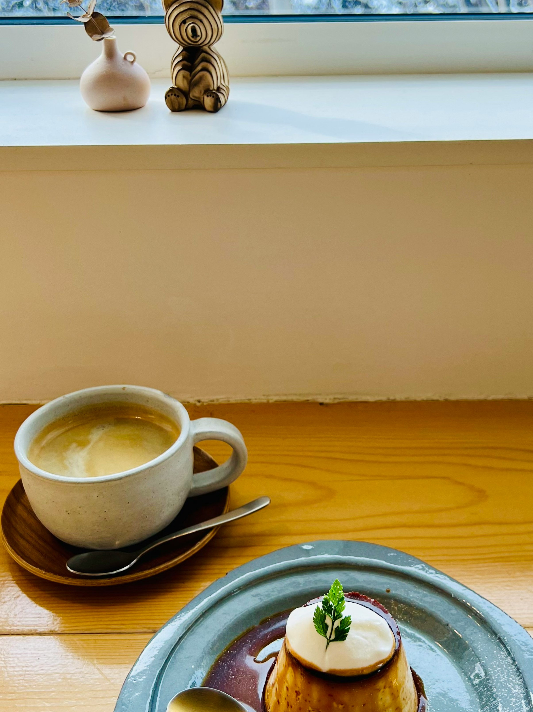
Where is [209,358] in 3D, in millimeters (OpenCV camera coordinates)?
(-60, 3, 914)

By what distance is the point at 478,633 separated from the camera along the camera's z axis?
22.8 inches

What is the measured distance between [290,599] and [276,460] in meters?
0.22

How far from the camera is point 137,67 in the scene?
93 centimetres

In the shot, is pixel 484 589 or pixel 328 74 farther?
pixel 328 74

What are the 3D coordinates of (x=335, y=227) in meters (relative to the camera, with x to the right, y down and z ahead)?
(0.07, -0.13, 0.84)

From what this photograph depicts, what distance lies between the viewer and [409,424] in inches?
34.6

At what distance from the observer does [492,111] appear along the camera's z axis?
88 centimetres

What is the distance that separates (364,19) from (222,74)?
0.22 m

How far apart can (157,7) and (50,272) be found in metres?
0.38

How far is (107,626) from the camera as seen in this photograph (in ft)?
2.16

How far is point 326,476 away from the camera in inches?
31.5

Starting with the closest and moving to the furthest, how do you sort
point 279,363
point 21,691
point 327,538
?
point 21,691, point 327,538, point 279,363

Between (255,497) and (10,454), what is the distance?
0.85 feet

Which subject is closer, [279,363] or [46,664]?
[46,664]

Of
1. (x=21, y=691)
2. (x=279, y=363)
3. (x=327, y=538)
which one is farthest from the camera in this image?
(x=279, y=363)

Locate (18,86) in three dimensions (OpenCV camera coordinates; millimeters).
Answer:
(-291, -316, 1026)

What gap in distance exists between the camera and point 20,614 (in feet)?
2.22

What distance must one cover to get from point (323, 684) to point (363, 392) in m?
0.45

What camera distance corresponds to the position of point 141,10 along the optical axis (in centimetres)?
103

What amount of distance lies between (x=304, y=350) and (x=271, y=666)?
1.29 feet

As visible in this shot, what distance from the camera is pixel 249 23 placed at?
1015mm

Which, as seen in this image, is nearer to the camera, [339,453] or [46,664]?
[46,664]
